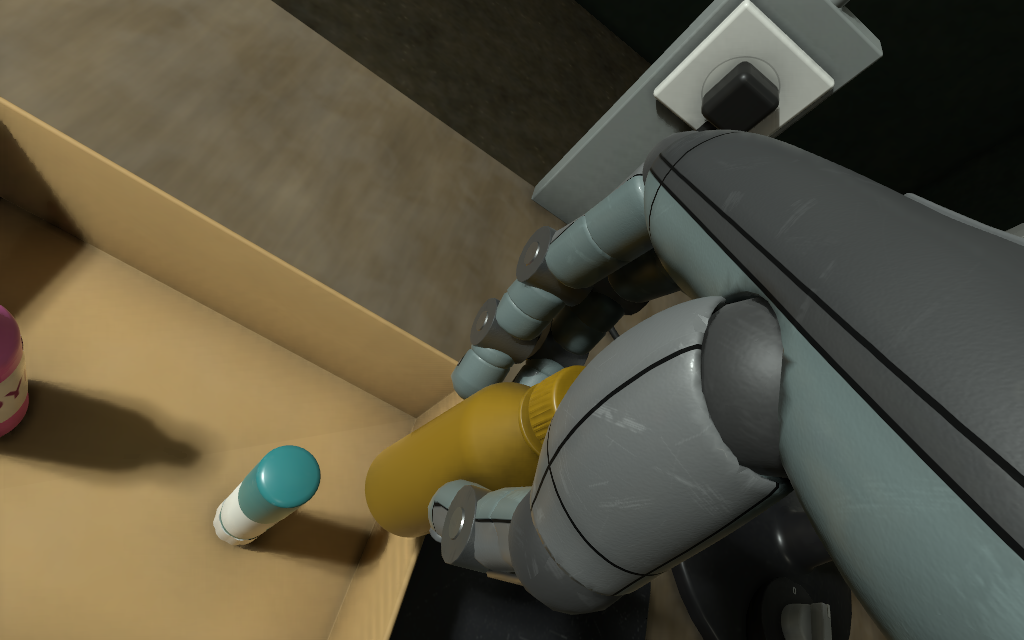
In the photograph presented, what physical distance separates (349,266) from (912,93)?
2.494 meters

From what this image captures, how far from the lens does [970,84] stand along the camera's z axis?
2.151m

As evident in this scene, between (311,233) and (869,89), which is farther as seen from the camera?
(869,89)

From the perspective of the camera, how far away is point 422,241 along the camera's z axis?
0.465m

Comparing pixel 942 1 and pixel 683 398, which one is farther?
pixel 942 1

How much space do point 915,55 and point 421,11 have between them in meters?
1.679

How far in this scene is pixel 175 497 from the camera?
30.6cm

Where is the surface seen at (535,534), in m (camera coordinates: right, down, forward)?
(0.004, 0.040, 0.117)

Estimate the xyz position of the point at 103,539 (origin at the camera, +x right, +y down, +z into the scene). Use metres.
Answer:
(-0.187, 0.100, 0.284)

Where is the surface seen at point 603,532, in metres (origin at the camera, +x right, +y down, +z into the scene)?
(0.015, 0.035, 0.101)

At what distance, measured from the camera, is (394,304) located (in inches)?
16.84

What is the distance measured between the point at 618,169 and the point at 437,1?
156.1cm

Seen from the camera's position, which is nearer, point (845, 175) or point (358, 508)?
point (845, 175)

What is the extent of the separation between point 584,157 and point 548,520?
17.00 inches

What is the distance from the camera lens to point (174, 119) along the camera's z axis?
398mm

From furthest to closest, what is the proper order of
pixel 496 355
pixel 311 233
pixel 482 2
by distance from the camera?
pixel 482 2, pixel 311 233, pixel 496 355

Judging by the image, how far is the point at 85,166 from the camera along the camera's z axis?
28.5 cm

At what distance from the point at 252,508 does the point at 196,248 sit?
13.9cm

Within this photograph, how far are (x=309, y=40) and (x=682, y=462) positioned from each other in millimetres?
505

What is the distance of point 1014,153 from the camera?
220.2 centimetres

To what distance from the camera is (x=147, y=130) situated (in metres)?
0.384

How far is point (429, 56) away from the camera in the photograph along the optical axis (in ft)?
5.512

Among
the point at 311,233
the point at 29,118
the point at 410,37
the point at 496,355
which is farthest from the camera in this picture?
the point at 410,37
